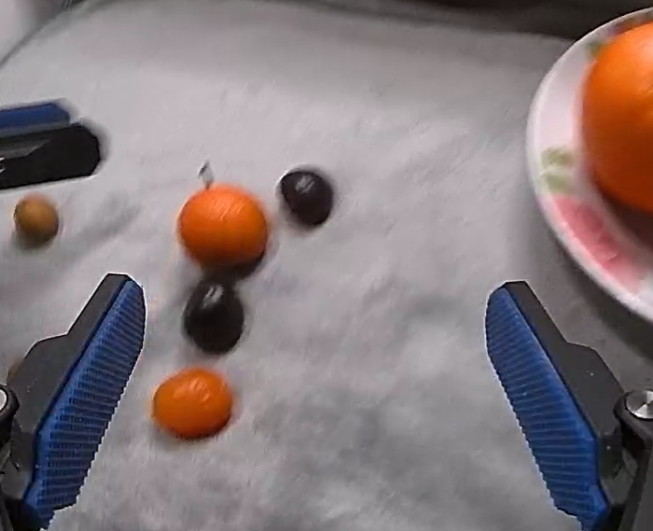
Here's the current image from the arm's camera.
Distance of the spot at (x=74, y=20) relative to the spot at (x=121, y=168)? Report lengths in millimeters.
about 225 mm
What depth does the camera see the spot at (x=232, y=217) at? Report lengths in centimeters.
about 22.3 cm
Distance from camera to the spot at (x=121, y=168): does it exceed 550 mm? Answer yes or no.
no
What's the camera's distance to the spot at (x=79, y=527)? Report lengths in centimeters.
about 18.4 cm
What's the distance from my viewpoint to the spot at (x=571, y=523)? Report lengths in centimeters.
about 15.1 cm
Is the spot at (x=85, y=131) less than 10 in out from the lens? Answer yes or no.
yes
